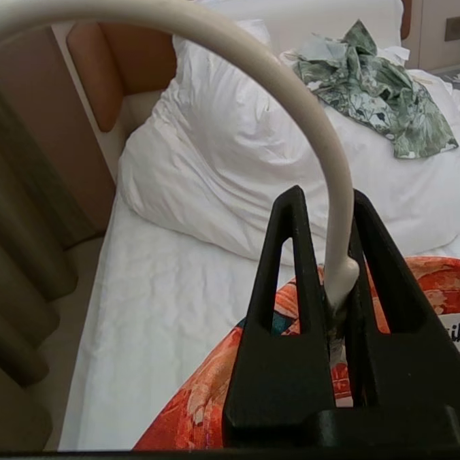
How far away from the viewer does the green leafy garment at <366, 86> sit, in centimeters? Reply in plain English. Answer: Relative to the camera, the green leafy garment at <366, 86> sits at a depth of 95.6 centimeters.
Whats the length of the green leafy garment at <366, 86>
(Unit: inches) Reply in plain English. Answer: In the real world, the longest dimension of the green leafy garment at <366, 86> is about 15.2 inches.
